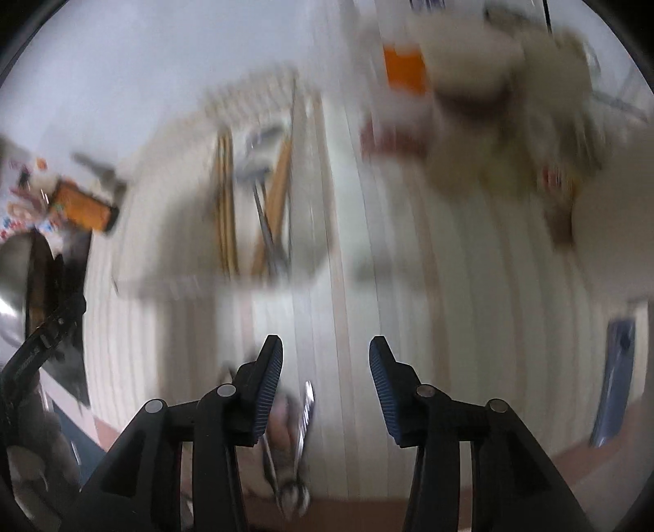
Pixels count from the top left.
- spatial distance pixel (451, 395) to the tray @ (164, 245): 379 mm
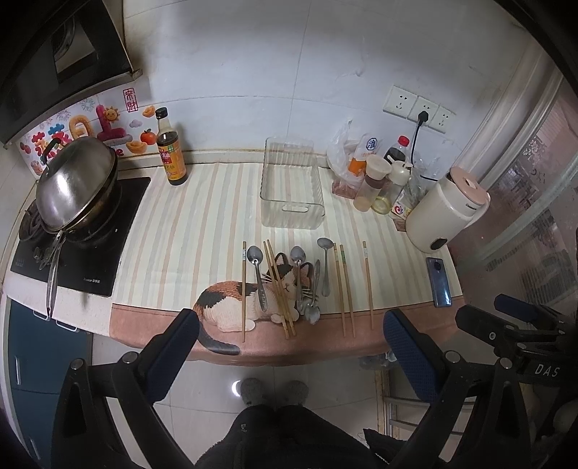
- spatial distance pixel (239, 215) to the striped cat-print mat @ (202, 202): 115 mm
